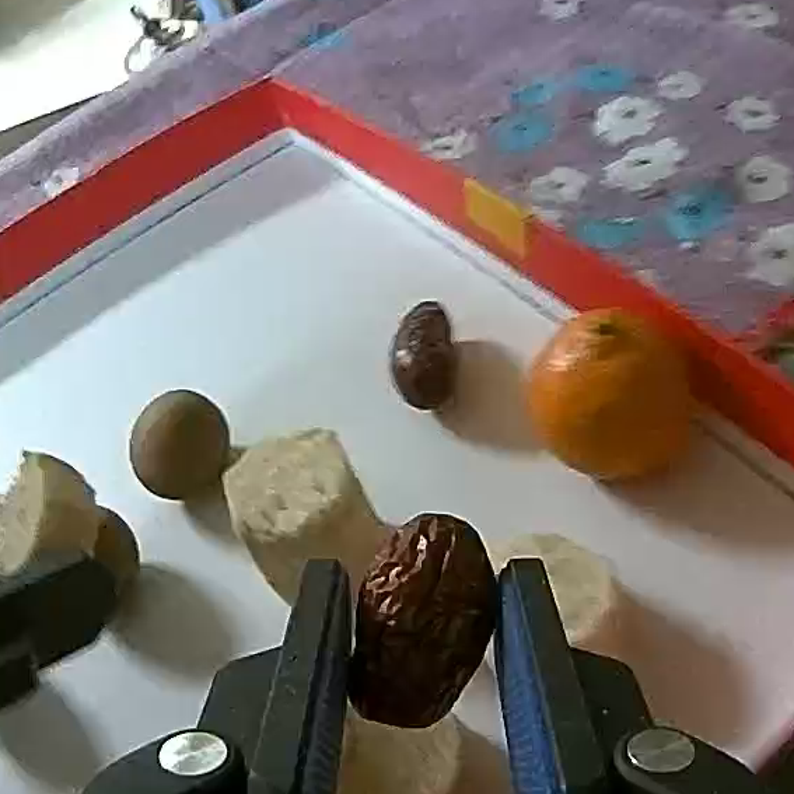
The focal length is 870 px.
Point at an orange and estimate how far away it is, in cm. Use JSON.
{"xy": [611, 401], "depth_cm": 16.0}
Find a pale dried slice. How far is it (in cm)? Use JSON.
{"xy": [293, 489], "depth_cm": 16.0}
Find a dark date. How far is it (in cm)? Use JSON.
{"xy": [425, 615], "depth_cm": 11.0}
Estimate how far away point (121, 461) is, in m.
0.215
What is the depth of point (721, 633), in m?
0.149
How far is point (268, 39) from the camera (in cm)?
35.5
